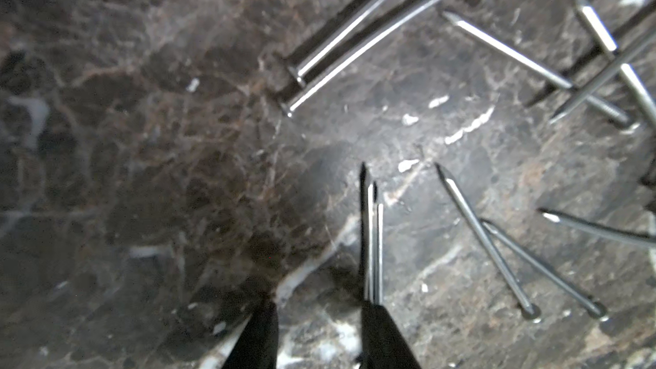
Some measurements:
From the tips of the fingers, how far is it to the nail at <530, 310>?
8.2 centimeters.
